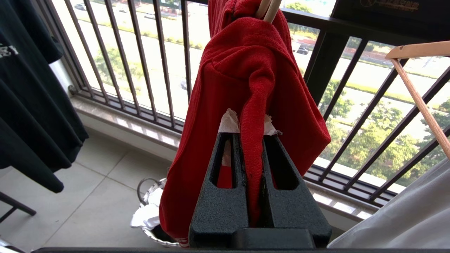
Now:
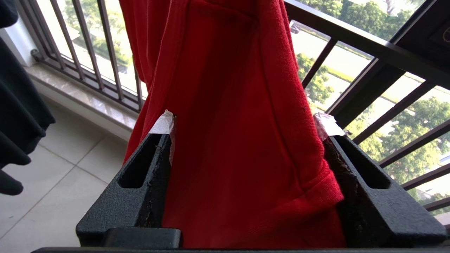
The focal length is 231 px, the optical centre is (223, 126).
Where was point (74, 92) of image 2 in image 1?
[101, 114]
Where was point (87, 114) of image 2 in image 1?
[113, 132]
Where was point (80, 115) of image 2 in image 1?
[108, 135]
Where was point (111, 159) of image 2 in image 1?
[135, 168]
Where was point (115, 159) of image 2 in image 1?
[139, 168]
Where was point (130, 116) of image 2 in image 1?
[147, 126]
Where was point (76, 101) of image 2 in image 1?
[104, 121]
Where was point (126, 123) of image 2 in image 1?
[145, 133]
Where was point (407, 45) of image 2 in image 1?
[341, 16]
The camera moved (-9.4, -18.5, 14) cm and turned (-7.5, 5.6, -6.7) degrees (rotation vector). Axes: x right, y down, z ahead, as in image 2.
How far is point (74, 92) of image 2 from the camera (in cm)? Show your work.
In image 1: (101, 114)
Lens distortion: small
With the camera's turn undone = (101, 114) rotated by (7.5, -5.6, 6.7) degrees = (72, 65)
Parallax in y = 65 - 92 = -27 px
Pixels from centre = 65 - 126 = -61 px
Depth = (focal length × move down - pixels from centre × move ahead) / parallax = (231 × (-18.5) - (-61) × 14) / (-27) = (-4273.5 - (-854)) / (-27) = -3419.5 / (-27) = 126.6 cm
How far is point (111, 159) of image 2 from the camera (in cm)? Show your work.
In image 1: (135, 168)
Lens distortion: small
With the camera's turn undone = (135, 168) rotated by (7.5, -5.6, 6.7) degrees = (107, 126)
Parallax in y = 126 - 159 = -33 px
Pixels from centre = 126 - 126 = 0 px
Depth = (focal length × move down - pixels from centre × move ahead) / parallax = (231 × (-18.5) - 0 × 14) / (-33) = (-4273.5 - 0) / (-33) = -4273.5 / (-33) = 129.5 cm
